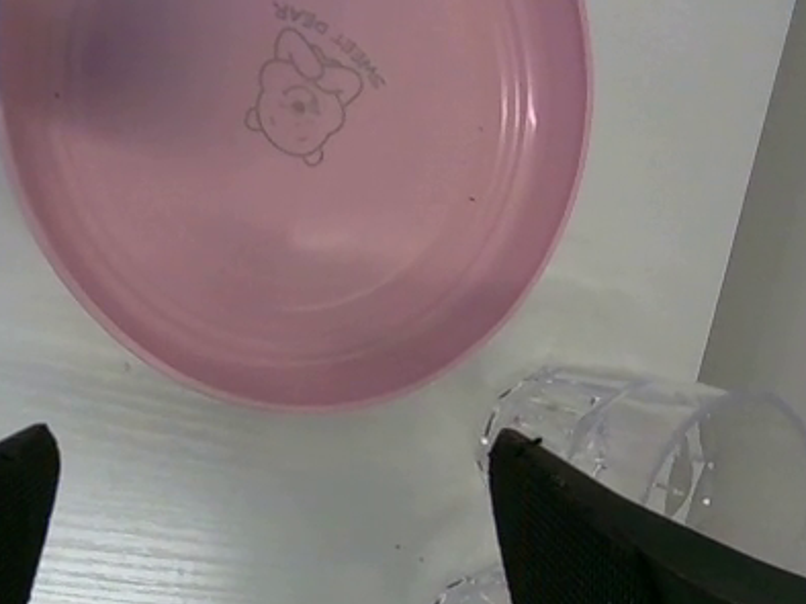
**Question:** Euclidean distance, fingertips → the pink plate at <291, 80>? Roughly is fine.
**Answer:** Distance from the claw tips to the pink plate is estimated at 15cm.

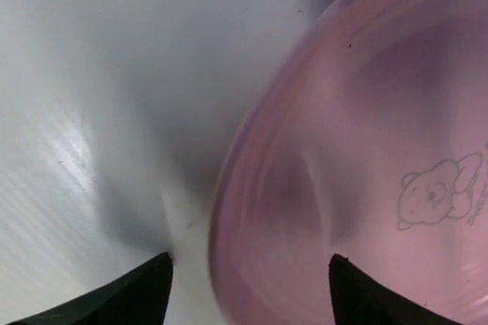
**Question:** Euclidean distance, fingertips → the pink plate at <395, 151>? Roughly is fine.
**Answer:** Distance from the claw tips to the pink plate is estimated at 7cm.

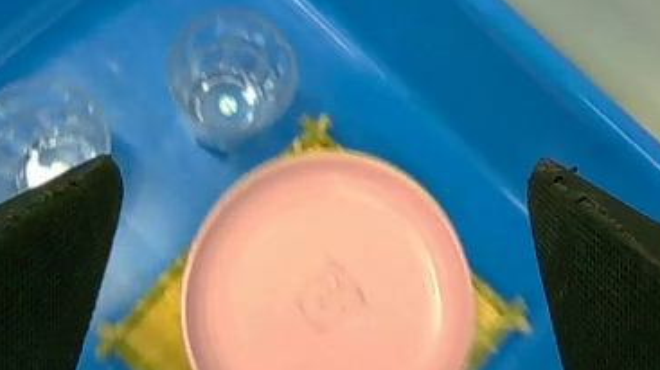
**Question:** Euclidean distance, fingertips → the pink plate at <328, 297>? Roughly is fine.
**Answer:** Distance from the claw tips to the pink plate is estimated at 37cm.

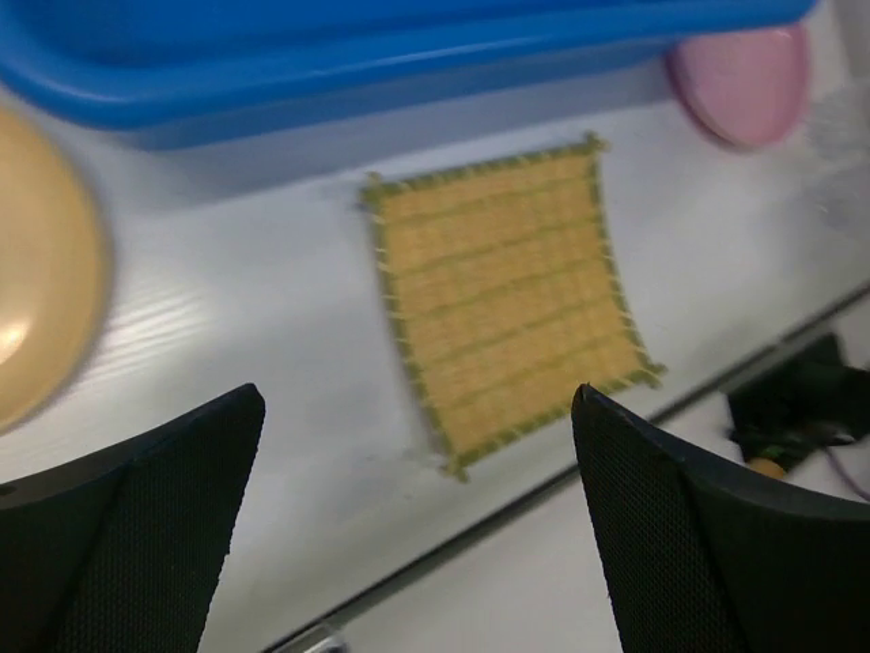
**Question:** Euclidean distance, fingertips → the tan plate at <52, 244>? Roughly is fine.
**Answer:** Distance from the claw tips to the tan plate at <52, 244> is estimated at 25cm.

